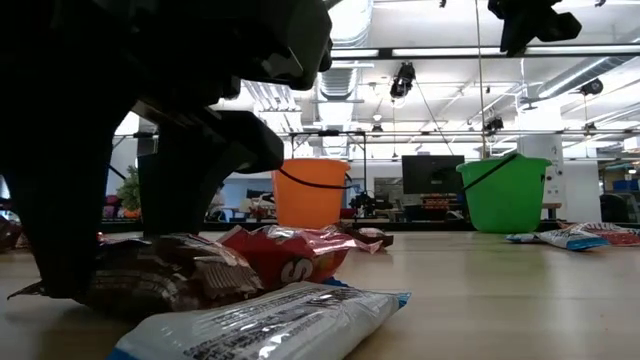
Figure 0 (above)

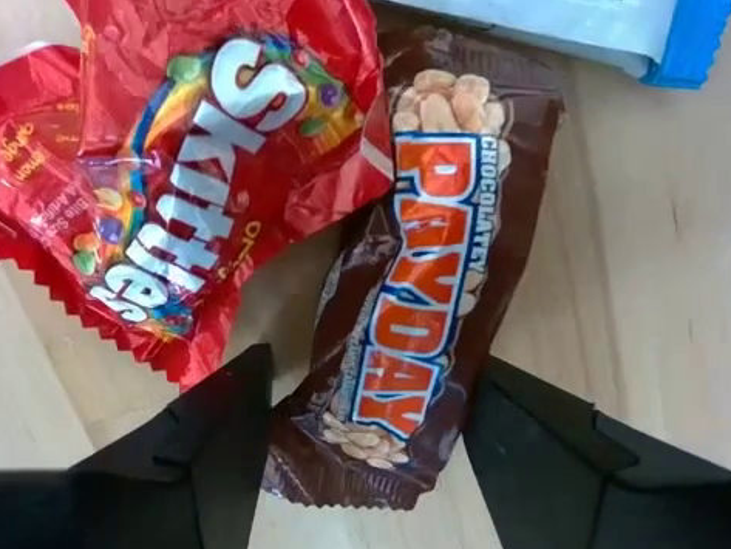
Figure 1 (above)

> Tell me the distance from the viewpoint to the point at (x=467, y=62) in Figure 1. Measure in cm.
roughly 7.9 centimetres
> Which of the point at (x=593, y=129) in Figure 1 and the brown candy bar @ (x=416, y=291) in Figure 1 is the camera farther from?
the point at (x=593, y=129) in Figure 1
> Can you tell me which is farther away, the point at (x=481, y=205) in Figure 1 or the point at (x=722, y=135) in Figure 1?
the point at (x=722, y=135) in Figure 1
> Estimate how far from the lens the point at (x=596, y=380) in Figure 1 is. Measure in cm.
roughly 12.8 centimetres
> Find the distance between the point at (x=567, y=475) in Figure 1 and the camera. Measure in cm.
roughly 6.8 centimetres
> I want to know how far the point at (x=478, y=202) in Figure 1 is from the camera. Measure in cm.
roughly 8.0 centimetres
